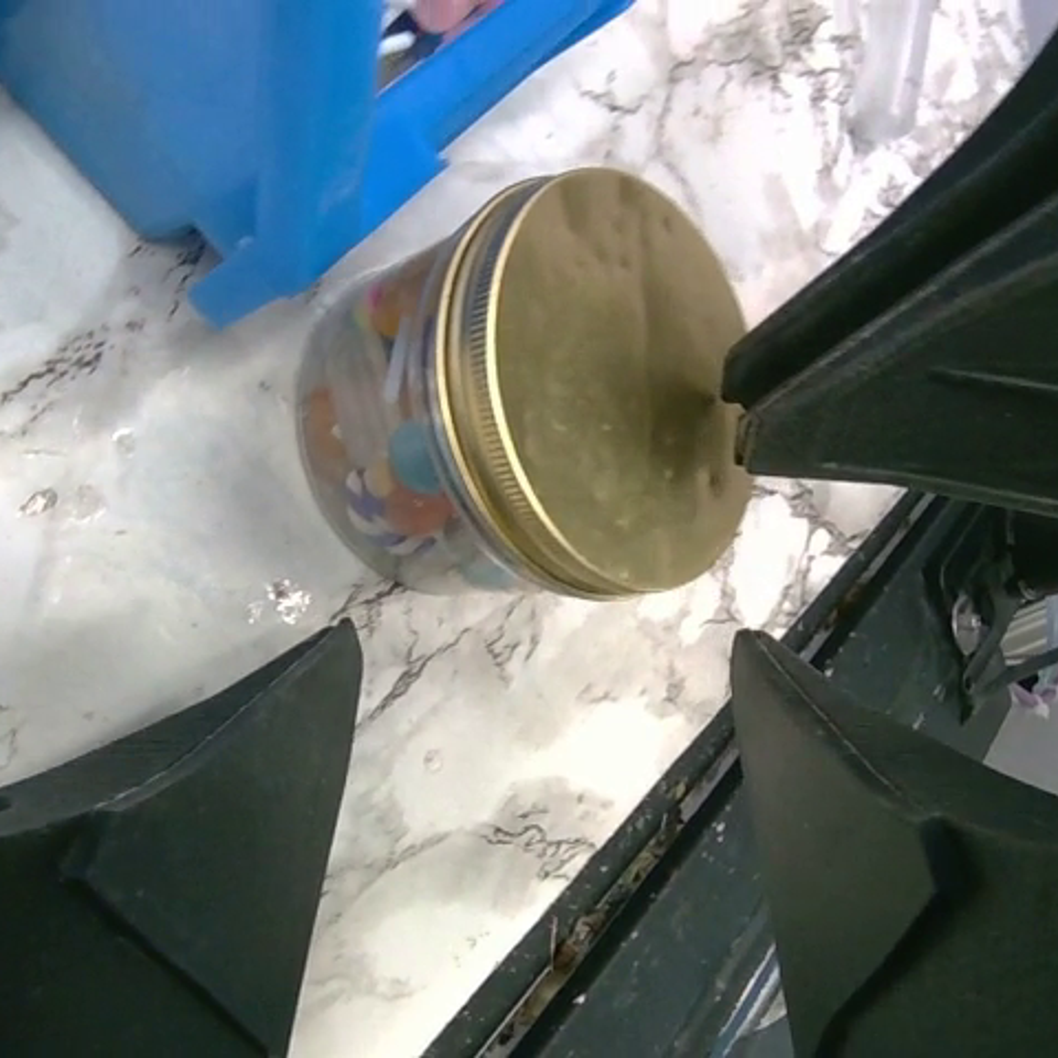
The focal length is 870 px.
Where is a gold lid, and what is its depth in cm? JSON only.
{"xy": [591, 325], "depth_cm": 15.8}
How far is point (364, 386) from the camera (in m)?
0.164
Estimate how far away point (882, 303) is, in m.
0.169
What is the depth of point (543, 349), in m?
0.148
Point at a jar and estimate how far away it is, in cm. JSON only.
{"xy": [519, 428], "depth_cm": 14.3}
